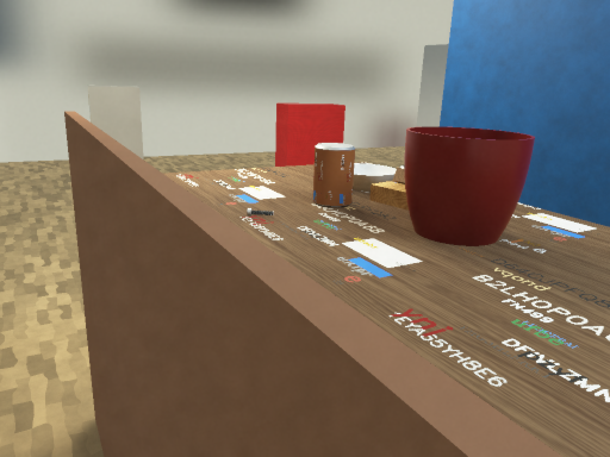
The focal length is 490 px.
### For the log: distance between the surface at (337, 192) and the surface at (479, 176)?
288 mm.

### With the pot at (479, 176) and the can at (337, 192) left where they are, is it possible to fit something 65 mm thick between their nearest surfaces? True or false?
True.

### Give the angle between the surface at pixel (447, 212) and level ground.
77 deg.

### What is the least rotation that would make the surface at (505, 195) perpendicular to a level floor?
9 deg.

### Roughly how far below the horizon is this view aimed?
17 deg.

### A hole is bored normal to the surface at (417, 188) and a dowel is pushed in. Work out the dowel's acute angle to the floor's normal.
81 deg.

